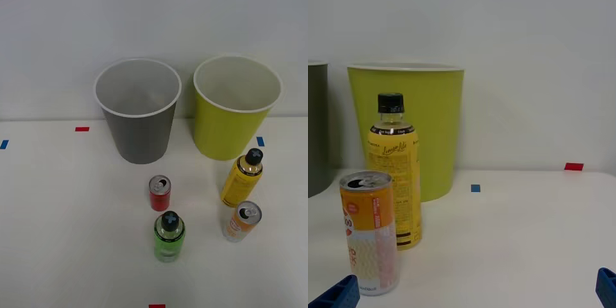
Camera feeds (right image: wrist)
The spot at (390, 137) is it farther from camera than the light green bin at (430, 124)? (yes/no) no
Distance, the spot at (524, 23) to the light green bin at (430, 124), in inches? The distance is about 11.4 inches.
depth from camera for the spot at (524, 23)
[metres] Roughly 0.649 metres from the viewpoint.
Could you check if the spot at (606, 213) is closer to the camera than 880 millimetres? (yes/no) yes
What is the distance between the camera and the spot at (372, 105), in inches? 20.6 inches, roughly.
